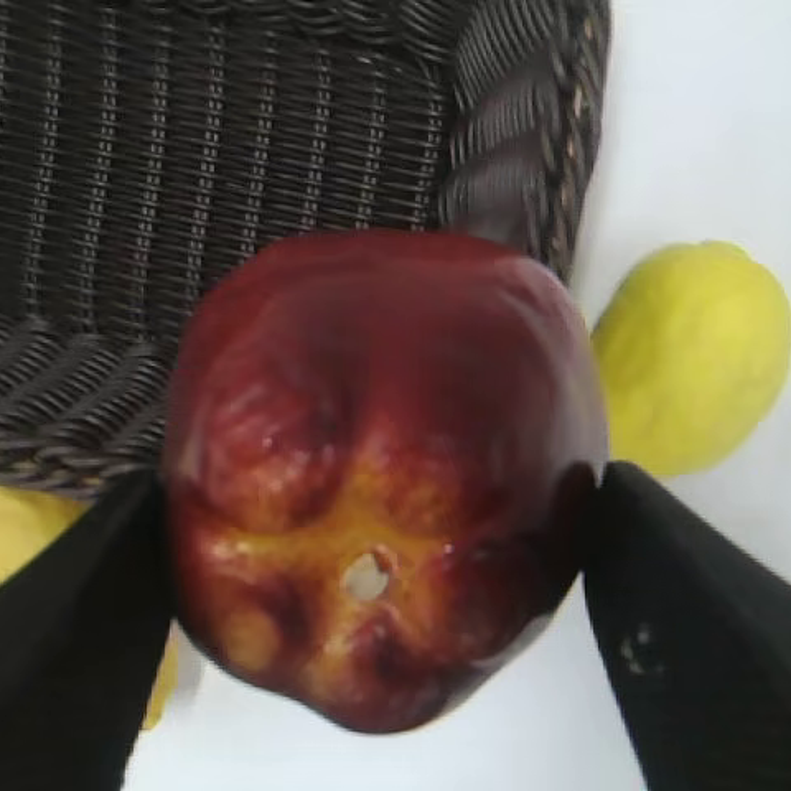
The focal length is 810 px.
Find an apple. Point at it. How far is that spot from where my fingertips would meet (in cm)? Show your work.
Where the fingertips would meet: pixel (384, 535), depth ~ 12.1 cm
Apple: pixel (381, 472), depth ~ 9.0 cm
Forward = object depth - fingertip depth = 9.0 - 12.1 = -3.1 cm
Right of the fingertips ~ 0.0 cm
Down from the fingertips ~ -1.4 cm
Total distance = sqrt(forward**2 + right**2 + down**2) = sqrt((-3.1)**2 + 0.0**2 + (-1.4)**2) = 3.4 cm
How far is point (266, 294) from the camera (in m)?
0.104
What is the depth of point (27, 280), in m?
0.304
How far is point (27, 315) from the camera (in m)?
0.304
